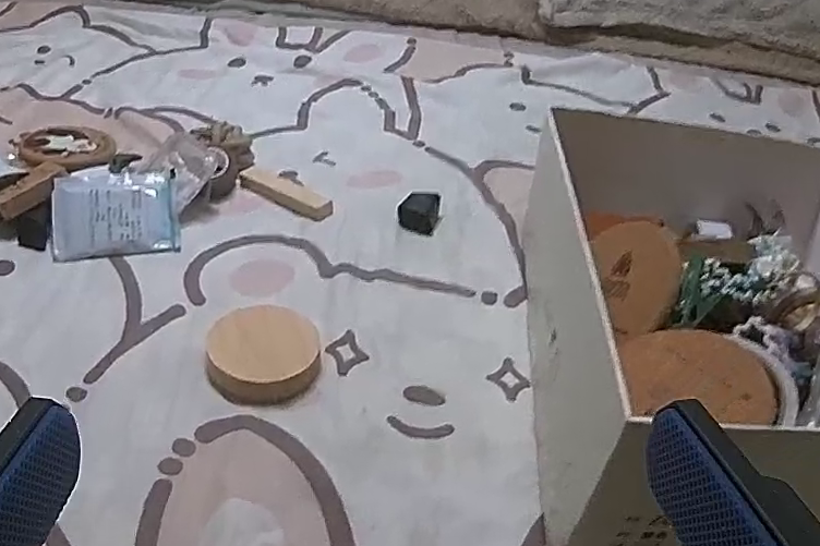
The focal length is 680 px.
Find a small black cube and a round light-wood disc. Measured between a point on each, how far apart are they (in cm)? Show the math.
Small black cube: at (421, 211), depth ≈ 51.1 cm
Round light-wood disc: at (263, 353), depth ≈ 37.6 cm
Offset across the image ≈ 12.9 cm
Depth offset = 51.1 − 37.6 = 13.5 cm
Total distance = √(offset across the image² + depth offset²) = √(12.9² + 13.5²) = 18.7 cm
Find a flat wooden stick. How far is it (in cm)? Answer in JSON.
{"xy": [292, 193], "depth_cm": 53.6}
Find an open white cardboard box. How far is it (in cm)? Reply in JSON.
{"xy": [590, 335], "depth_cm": 27.5}
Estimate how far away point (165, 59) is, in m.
0.801
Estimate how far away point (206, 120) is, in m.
0.673
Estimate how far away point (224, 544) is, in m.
0.281
